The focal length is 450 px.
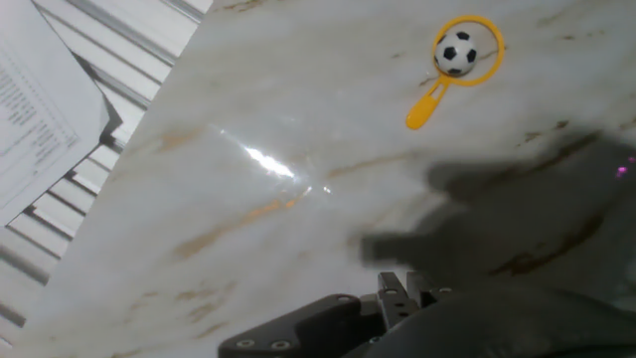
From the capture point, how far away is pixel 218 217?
1.313 ft

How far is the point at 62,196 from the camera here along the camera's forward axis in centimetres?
40.6

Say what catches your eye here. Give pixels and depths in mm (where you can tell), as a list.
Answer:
- ring [427, 107]
- ball [456, 52]: 360 mm

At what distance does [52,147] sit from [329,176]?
249 mm

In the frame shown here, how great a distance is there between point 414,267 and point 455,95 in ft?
0.504

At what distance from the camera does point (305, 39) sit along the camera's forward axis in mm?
395

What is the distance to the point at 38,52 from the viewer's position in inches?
15.80

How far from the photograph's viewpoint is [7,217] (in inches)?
16.00

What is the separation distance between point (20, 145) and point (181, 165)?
0.481ft

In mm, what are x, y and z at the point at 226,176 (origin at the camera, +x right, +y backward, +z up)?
(-87, -399, 4)

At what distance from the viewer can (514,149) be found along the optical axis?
39.2cm

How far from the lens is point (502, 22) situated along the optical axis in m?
0.390

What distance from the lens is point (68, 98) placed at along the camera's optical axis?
0.400m

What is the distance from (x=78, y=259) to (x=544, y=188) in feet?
1.369

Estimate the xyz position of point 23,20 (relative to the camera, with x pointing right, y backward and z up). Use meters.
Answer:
(-0.269, -0.401, 0.143)
